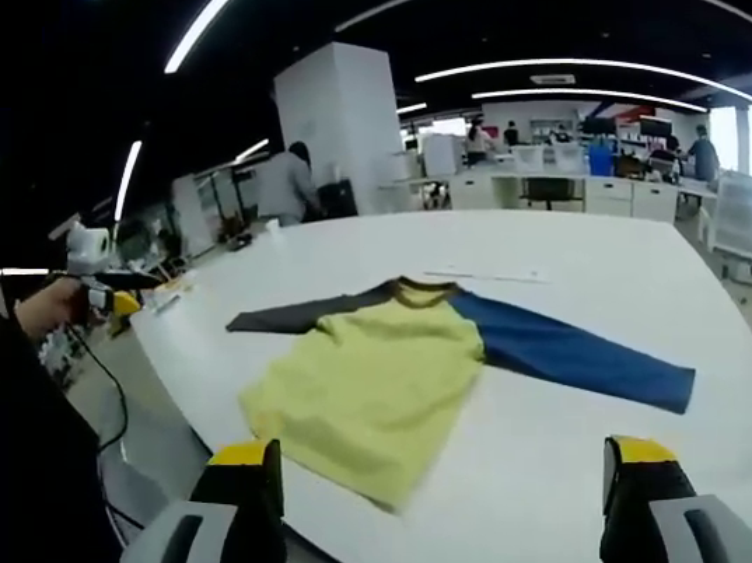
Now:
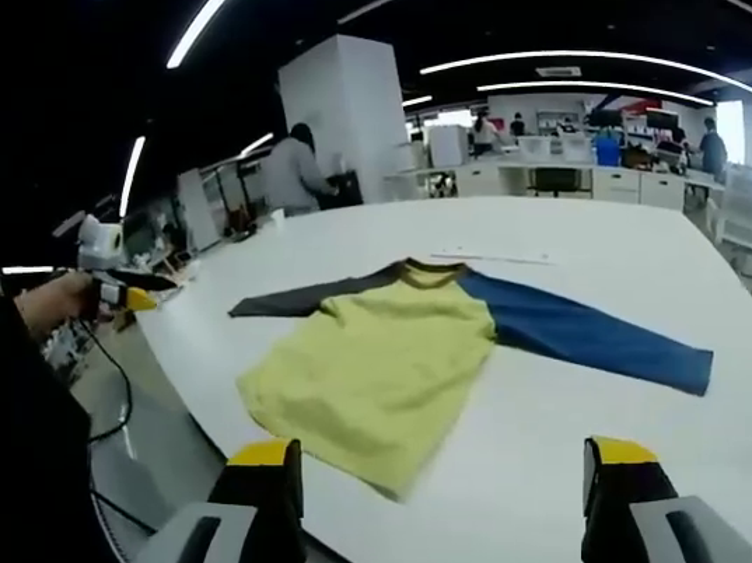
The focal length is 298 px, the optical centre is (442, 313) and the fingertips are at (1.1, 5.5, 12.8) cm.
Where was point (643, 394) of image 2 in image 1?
[626, 412]
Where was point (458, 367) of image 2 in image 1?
[449, 387]
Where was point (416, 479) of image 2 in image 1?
[412, 495]
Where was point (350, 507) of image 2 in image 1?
[350, 520]
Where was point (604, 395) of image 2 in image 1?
[588, 415]
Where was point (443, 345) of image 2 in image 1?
[434, 365]
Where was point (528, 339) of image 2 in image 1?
[515, 360]
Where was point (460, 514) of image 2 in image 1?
[452, 527]
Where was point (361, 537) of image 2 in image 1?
[361, 547]
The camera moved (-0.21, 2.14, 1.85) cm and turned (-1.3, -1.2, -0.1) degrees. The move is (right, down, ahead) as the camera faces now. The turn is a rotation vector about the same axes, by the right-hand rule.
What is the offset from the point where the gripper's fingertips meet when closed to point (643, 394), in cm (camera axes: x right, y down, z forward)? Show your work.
In image 1: (626, 412)
Lens distortion: too large to triangulate
Depth ≈ 26.5 cm
Right of the camera ≈ 22.2 cm
Down from the camera ≈ 9.0 cm
Offset = (right, down, depth) - fingertips = (22.2, 9.0, 26.5) - (1.1, 5.5, 12.8) = (21.1, 3.5, 13.7) cm
Between the fingers? no
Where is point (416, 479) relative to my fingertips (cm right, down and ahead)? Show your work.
In image 1: (412, 495)
Lens distortion: too large to triangulate
Depth ≈ 23.9 cm
Right of the camera ≈ -2.4 cm
Down from the camera ≈ 15.2 cm
Offset = (right, down, depth) - fingertips = (-2.4, 15.2, 23.9) - (1.1, 5.5, 12.8) = (-3.5, 9.7, 11.1) cm
Between the fingers? no
